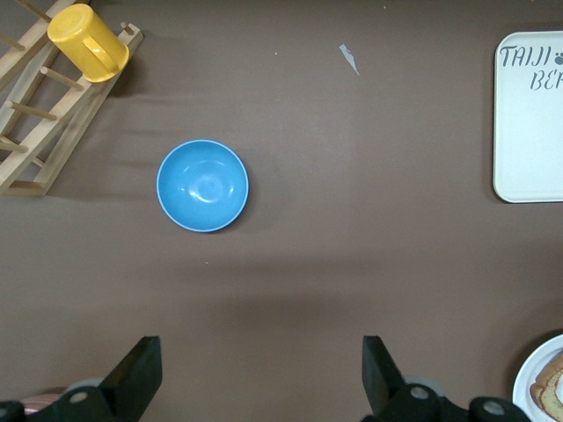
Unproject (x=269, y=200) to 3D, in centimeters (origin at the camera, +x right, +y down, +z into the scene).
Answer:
(-2.4, -2.4, 55.2)

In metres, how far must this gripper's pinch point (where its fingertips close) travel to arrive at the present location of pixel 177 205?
0.398

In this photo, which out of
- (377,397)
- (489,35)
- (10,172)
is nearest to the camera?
(377,397)

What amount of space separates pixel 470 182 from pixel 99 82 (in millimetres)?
580

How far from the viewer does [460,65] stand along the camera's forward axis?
0.536 metres

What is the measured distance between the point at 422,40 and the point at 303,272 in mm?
414

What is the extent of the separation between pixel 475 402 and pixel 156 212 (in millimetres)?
530

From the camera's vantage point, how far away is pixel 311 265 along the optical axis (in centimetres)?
56.0

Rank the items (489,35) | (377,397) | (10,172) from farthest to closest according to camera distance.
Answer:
1. (489,35)
2. (10,172)
3. (377,397)

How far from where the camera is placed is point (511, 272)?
1.839 ft

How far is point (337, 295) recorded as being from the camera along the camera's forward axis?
22.19 inches

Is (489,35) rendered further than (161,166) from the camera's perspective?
Yes

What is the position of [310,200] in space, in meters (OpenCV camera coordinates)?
(0.041, -0.024, 0.552)

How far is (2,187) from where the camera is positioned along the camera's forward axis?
47.0 centimetres

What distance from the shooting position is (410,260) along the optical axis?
55.9cm

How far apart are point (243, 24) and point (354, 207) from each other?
0.339 metres

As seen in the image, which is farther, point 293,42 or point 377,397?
point 293,42

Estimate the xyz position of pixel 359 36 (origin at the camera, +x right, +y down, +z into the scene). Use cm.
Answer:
(11.8, -28.1, 53.3)

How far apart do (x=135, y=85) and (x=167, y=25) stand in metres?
0.107

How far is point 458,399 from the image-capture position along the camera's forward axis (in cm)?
57.7

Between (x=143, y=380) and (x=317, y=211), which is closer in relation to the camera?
(x=143, y=380)

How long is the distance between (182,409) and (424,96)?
657 millimetres

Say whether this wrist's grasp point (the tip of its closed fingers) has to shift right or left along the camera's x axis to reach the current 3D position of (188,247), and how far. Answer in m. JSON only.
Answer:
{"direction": "left", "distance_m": 0.147}

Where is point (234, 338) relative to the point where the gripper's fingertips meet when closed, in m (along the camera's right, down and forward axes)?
(-0.073, 0.145, 0.405)

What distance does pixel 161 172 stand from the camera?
50.1 cm

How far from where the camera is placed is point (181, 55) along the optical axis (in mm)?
536

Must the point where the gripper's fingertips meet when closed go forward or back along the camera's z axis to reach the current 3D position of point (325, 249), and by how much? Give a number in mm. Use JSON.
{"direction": "forward", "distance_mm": 394}
